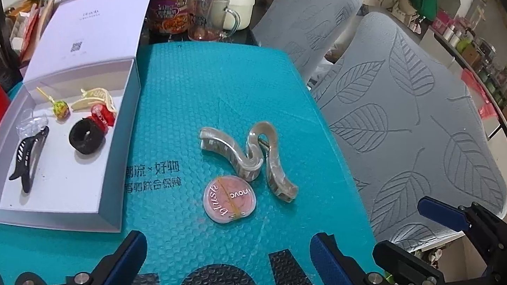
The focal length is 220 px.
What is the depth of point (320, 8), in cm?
47.1
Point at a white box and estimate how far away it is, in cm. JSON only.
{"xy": [87, 47], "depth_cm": 24.0}
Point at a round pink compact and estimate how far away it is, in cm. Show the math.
Location: (230, 198)
Opposite edges: (204, 206), (252, 190)
Apparent size = √((252 - 204)² + (206 - 190)²) = 51 px
Physical size ≈ 5.5 cm
Distance from the camera = focal length × physical size / apparent size = 220 × 5.5 / 51 = 23.7 cm
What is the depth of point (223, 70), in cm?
33.1
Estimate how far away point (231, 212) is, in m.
0.22
